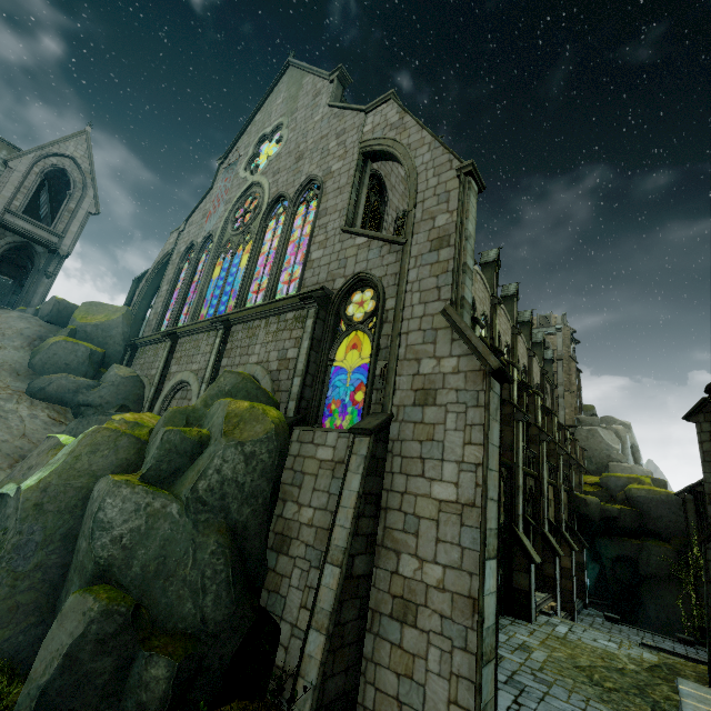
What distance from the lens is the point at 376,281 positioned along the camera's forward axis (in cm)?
1158

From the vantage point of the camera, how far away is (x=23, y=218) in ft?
76.2

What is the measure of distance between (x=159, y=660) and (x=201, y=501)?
266 cm

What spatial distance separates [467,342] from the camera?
8.69 metres

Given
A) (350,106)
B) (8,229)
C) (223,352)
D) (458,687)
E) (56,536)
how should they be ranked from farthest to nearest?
(8,229) → (350,106) → (223,352) → (56,536) → (458,687)

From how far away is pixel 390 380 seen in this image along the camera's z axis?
9.80 meters

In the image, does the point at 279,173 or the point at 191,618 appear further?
the point at 279,173

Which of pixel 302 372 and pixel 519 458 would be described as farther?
pixel 519 458

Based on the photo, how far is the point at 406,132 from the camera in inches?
529

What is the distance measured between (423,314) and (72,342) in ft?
61.6

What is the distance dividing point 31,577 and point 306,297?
9.76 metres

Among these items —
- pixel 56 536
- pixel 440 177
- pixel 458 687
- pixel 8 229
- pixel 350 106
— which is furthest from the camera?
pixel 8 229

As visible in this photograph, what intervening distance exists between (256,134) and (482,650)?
91.3 ft

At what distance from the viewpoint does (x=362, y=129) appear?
15.4 m

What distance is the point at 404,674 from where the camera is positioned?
7.08 metres

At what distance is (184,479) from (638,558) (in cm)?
3868

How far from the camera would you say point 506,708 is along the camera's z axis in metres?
8.76

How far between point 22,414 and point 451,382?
1689 cm

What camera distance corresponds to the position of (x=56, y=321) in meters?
21.1

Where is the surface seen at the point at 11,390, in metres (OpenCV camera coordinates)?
(-14.76, 1.50, 15.26)

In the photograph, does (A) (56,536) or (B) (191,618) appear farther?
(A) (56,536)

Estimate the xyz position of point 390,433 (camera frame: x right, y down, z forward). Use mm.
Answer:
(908, 2033, 9227)

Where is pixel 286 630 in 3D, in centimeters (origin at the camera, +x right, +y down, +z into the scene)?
(-158, 624, 807)
